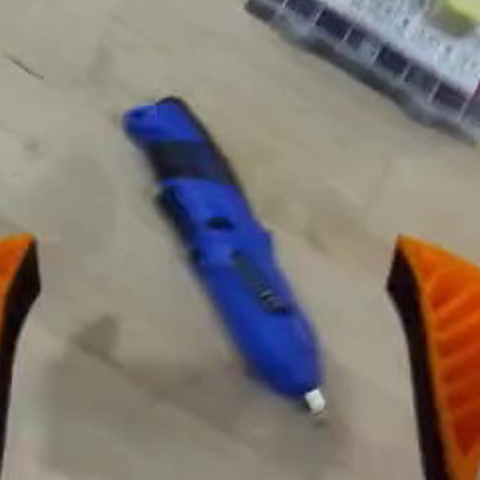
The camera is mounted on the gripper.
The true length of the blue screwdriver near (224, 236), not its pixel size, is 23.1 centimetres.
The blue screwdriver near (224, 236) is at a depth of 45.0 centimetres.
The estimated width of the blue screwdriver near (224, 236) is 5.2 centimetres.
